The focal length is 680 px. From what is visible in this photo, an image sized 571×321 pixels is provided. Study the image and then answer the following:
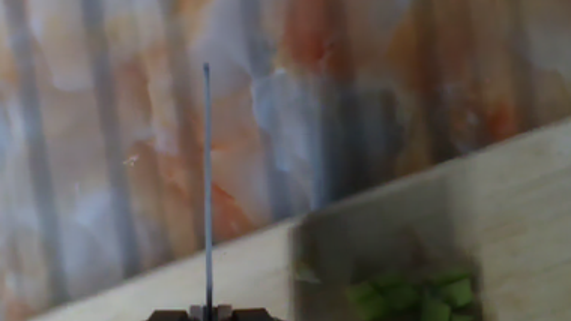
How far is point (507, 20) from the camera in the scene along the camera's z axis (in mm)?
326

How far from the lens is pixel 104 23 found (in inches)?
13.03

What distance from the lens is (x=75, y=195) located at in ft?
1.112

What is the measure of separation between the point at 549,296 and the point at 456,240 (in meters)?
0.047

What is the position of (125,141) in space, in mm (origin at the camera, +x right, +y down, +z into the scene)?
(-81, -9, 336)

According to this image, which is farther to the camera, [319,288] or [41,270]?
[41,270]

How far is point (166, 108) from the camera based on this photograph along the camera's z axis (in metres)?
0.334

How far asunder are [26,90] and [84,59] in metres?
0.035

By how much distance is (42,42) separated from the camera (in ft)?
1.090

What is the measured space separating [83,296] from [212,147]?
0.334 ft

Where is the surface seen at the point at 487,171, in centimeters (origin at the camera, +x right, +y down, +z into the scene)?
(9.0, 0.5, 31.6)

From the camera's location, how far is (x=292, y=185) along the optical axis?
33.6 centimetres

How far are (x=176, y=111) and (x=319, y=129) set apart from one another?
71mm

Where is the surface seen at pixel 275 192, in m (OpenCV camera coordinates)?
(-0.005, 0.016, 0.337)

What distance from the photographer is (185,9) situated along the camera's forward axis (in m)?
0.329

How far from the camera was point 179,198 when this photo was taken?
338mm

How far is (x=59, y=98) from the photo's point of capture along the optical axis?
33.5cm

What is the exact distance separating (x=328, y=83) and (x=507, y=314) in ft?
0.436

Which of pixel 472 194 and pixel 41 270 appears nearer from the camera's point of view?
pixel 472 194

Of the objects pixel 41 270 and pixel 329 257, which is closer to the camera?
pixel 329 257

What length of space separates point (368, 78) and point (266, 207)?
0.080 m
